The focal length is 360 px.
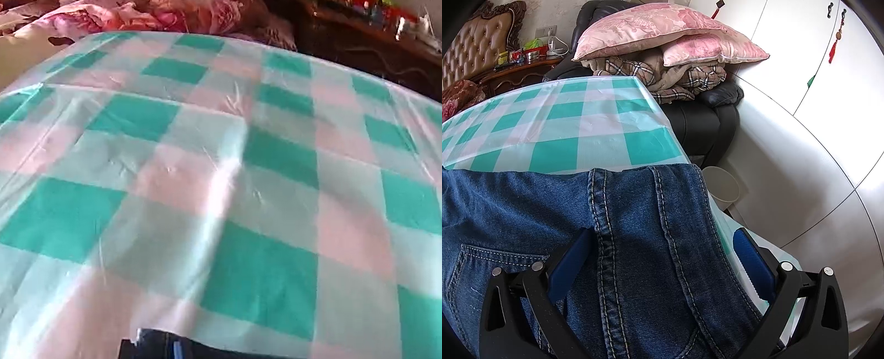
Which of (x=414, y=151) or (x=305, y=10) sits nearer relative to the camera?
(x=414, y=151)

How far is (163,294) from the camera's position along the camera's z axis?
6.14 inches

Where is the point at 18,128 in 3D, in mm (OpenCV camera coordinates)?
(-152, -47, 246)

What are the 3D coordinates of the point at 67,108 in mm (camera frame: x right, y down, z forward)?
(-121, -63, 272)

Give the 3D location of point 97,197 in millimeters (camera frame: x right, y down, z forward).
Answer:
(-70, 9, 196)

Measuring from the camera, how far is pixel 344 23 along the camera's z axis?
36.87 inches

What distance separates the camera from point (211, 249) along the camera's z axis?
0.183 m

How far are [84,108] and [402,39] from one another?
1083 millimetres

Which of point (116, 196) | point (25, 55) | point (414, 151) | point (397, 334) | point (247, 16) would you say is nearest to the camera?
point (397, 334)

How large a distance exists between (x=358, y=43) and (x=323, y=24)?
0.381 feet

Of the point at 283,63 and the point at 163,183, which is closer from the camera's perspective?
the point at 163,183

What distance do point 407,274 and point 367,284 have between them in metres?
0.037

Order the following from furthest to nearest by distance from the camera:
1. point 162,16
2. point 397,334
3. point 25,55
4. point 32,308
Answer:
point 162,16 > point 25,55 > point 397,334 > point 32,308

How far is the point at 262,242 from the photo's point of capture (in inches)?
7.68

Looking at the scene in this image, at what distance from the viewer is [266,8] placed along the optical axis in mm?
1026

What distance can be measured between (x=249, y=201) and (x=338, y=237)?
2.32 inches

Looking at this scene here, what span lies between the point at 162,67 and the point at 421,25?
46.75 inches

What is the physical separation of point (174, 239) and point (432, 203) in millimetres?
223

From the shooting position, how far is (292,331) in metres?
0.155

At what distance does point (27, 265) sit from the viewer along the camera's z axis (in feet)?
0.500

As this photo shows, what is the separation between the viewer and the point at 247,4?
3.077 ft

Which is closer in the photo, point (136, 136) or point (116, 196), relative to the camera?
point (116, 196)

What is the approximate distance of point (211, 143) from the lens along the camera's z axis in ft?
0.853
